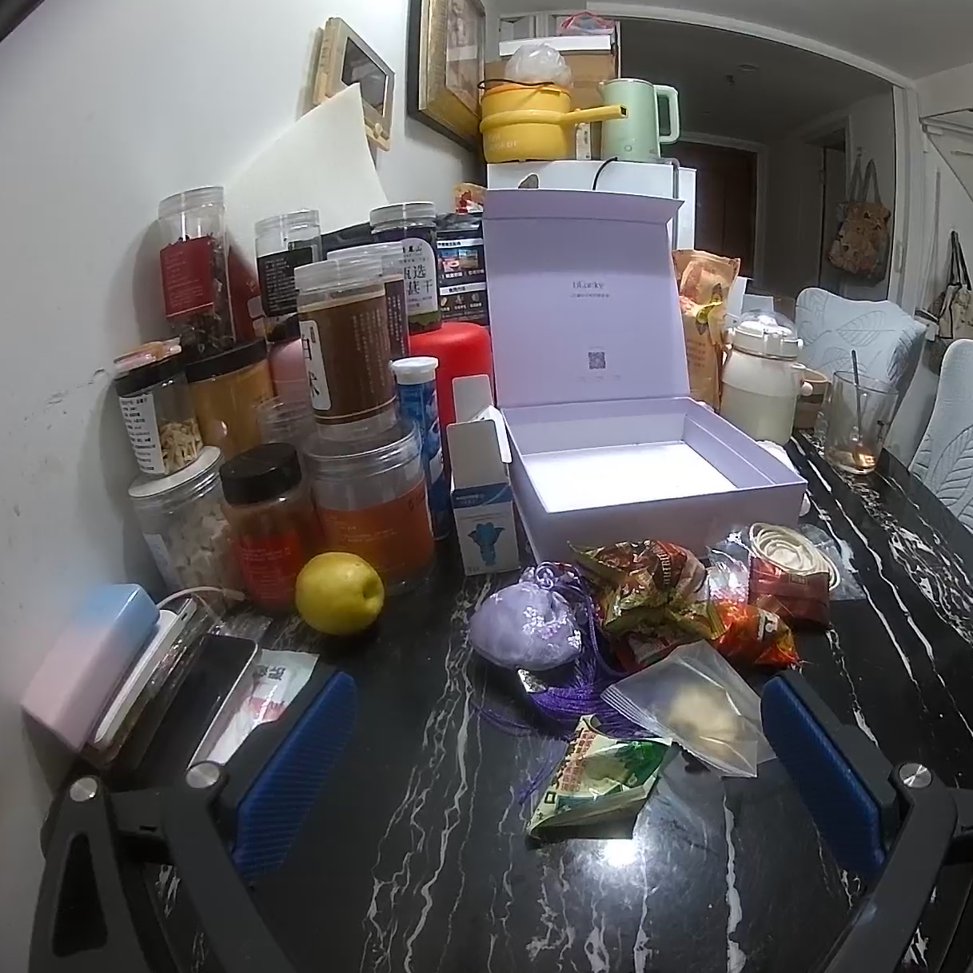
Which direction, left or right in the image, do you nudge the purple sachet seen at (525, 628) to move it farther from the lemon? right
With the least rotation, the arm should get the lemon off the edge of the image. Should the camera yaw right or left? right
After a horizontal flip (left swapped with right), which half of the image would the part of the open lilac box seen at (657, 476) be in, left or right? left
